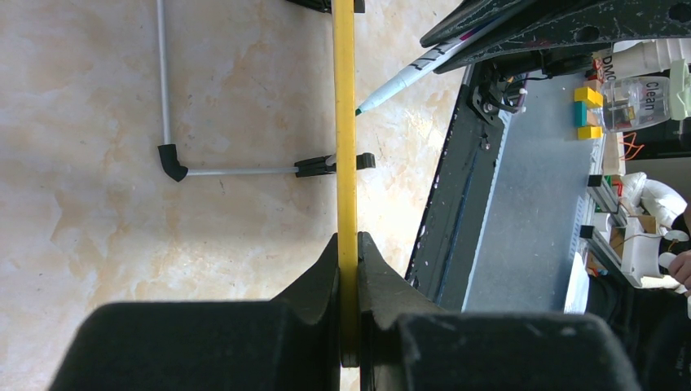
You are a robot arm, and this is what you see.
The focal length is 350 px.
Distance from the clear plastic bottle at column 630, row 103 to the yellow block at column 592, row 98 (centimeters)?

about 11.6 centimeters

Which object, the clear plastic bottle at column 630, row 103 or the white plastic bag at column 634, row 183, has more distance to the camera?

the white plastic bag

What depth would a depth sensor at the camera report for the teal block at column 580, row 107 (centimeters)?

about 74.8 centimeters

